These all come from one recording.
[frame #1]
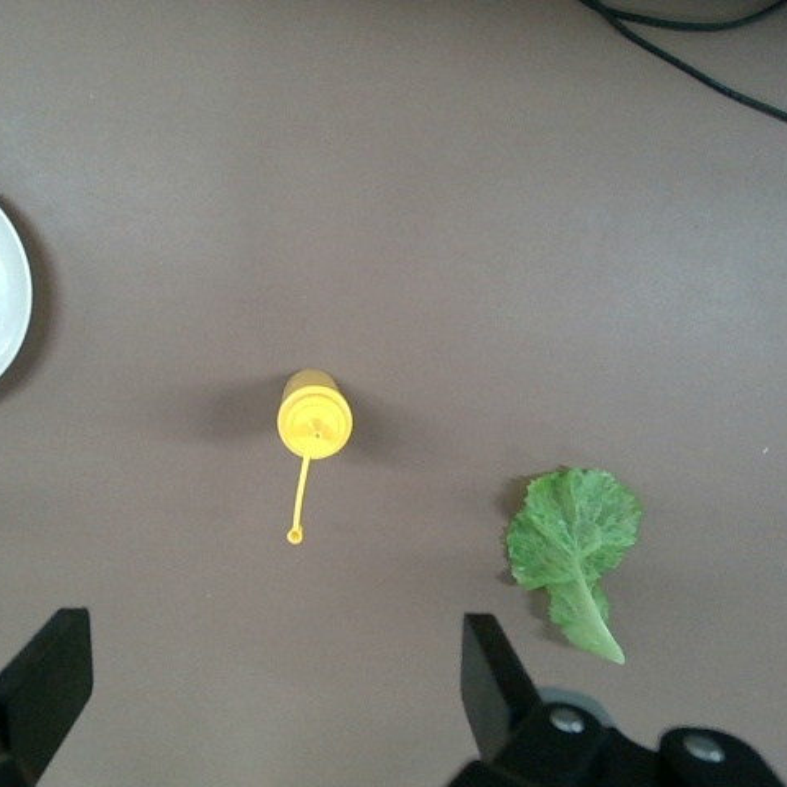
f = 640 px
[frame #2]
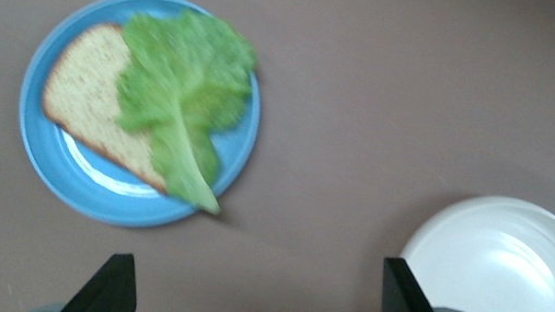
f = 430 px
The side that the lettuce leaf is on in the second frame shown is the left.
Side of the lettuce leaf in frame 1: right.
